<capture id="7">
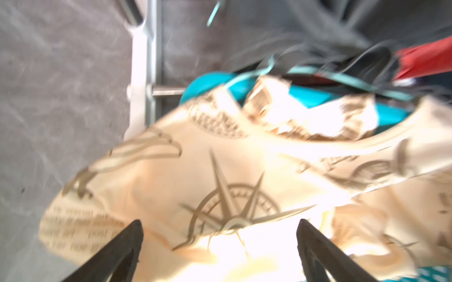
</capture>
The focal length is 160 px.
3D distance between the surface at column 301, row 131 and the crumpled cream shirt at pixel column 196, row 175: 11 cm
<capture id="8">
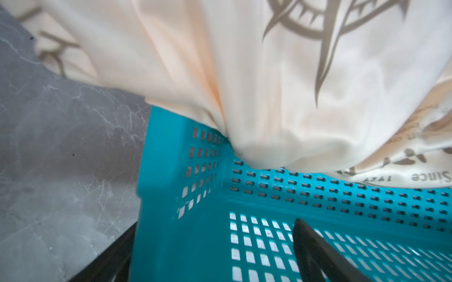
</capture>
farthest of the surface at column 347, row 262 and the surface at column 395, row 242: The surface at column 395, row 242
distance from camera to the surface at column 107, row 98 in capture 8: 18 cm
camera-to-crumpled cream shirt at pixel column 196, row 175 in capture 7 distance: 12 cm
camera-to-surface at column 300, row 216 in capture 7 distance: 12 cm
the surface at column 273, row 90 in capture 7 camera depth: 13 cm
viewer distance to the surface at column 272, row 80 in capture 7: 13 cm
